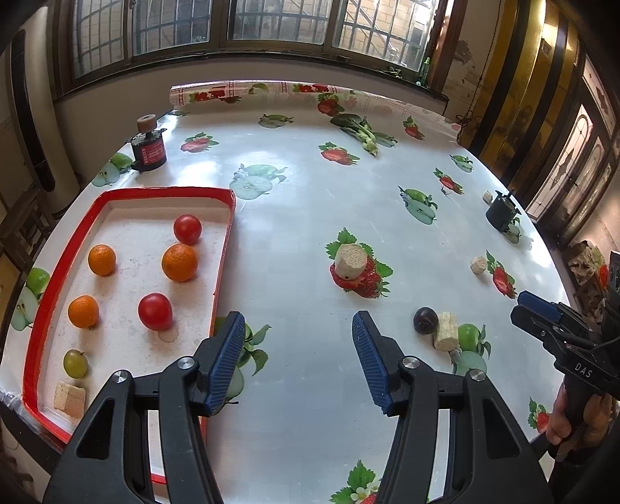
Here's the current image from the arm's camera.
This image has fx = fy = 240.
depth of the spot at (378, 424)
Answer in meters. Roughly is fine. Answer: Around 0.16 meters.
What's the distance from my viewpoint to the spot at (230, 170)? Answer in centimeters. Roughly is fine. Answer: Around 35 centimeters.
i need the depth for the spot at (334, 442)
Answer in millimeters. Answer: Around 147 millimeters.
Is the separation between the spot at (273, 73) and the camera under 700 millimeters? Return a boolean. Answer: False
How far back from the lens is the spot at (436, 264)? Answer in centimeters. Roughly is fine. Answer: Around 28 centimeters.
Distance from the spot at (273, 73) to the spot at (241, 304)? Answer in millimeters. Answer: Around 1321 millimeters.
